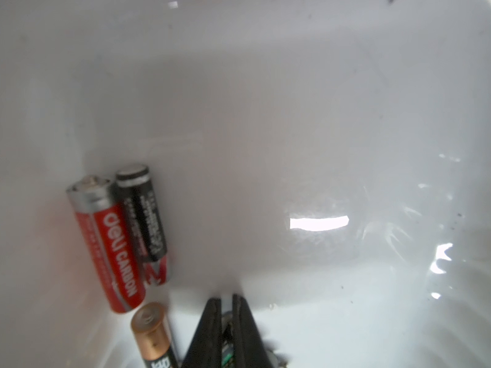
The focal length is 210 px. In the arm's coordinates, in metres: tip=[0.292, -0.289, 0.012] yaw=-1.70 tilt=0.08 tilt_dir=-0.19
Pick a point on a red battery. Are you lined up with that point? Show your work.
Red battery: pixel (93, 197)
Going straight down, the gripper lands at: (228, 309)
Error right in the image ≈ -0.042 m
Error up in the image ≈ 0.057 m
Image right, in the arm's axes = (cos(yaw), sin(yaw)) = (cos(-1.70), sin(-1.70)) = (-0.129, -0.992)
Image up, in the arm's axes = (-sin(yaw), cos(yaw)) = (0.992, -0.129)
Move = error right * image right + error up * image up = -0.042 * (-0.129, -0.992) + 0.057 * (0.992, -0.129) = (0.062, 0.034) m
Target = tip + move = (0.292, -0.289) + (0.062, 0.034) = (0.354, -0.255) m
Distance to move = sqrt(0.062^2 + 0.034^2) = 0.071 m
Lined up (within 0.02 m)? 0.071 >= 0.02, so no
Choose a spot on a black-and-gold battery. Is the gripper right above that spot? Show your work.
Black-and-gold battery: pixel (150, 330)
Going straight down, the gripper lands at: (228, 309)
Error right in the image ≈ -0.032 m
Error up in the image ≈ 0.003 m
Image right, in the arm's axes = (cos(yaw), sin(yaw)) = (cos(-1.70), sin(-1.70)) = (-0.129, -0.992)
Image up, in the arm's axes = (-sin(yaw), cos(yaw)) = (0.992, -0.129)
Move = error right * image right + error up * image up = -0.032 * (-0.129, -0.992) + 0.003 * (0.992, -0.129) = (0.007, 0.031) m
Target = tip + move = (0.292, -0.289) + (0.007, 0.031) = (0.299, -0.258) m
Distance to move = sqrt(0.007^2 + 0.031^2) = 0.032 m
Lined up (within 0.02 m)? 0.032 >= 0.02, so no
